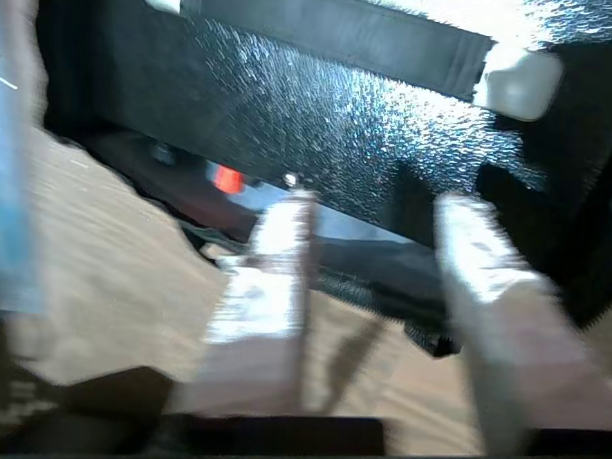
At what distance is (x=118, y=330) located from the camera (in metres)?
0.572

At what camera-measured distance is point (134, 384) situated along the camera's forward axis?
22.82 inches

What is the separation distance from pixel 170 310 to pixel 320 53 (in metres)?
0.395

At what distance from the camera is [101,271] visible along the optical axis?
55.1cm

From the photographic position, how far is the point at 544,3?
161mm

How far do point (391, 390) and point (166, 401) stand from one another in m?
0.288

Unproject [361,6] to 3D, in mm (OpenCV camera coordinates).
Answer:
(24, -96, 190)

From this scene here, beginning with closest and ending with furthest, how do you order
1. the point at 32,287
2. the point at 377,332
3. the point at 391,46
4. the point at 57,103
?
the point at 391,46, the point at 57,103, the point at 377,332, the point at 32,287

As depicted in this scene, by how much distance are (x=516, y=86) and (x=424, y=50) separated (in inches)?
1.62

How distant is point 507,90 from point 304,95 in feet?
0.305

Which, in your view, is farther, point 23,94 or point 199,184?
point 23,94

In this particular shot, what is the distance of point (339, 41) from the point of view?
19.9cm

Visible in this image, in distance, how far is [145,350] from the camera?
0.562 m

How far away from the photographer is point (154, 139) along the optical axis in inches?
10.46

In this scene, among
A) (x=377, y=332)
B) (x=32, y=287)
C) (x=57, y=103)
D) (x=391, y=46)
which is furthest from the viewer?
(x=32, y=287)

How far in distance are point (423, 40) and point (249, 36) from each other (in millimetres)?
85

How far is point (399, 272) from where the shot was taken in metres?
0.224

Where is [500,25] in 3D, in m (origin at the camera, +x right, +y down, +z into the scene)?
(0.077, -0.081, 0.170)

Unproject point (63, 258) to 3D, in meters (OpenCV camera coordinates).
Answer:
(-0.298, 0.036, 0.572)

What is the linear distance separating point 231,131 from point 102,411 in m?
0.486

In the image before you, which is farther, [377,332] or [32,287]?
[32,287]

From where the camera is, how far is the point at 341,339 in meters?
0.436
